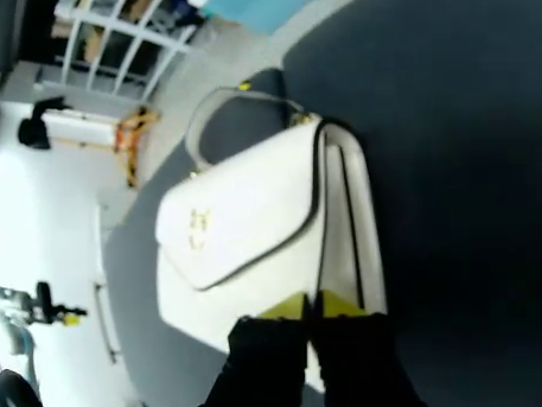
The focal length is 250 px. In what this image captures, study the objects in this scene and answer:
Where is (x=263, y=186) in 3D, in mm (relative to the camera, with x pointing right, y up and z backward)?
(-4, 9, -144)

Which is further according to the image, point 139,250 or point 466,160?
point 139,250

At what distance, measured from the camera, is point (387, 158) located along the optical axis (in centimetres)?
14.0

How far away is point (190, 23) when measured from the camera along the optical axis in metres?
2.193

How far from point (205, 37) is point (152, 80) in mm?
1141

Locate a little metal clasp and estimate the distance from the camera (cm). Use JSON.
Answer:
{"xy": [202, 223], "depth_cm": 18.6}

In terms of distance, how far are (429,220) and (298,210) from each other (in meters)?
0.075

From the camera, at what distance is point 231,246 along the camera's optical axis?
16.1 centimetres

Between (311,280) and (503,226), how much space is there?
0.107 metres

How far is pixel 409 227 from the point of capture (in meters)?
0.129

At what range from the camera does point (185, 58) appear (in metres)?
2.538

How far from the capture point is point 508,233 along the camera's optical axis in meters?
0.087

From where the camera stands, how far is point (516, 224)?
8.3 cm

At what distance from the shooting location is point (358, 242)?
12.4cm

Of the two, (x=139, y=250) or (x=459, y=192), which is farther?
(x=139, y=250)

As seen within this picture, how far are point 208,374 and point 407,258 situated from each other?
307 millimetres

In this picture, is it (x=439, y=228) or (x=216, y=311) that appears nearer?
(x=439, y=228)

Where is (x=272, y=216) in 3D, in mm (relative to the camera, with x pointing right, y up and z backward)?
(1, -7, -137)
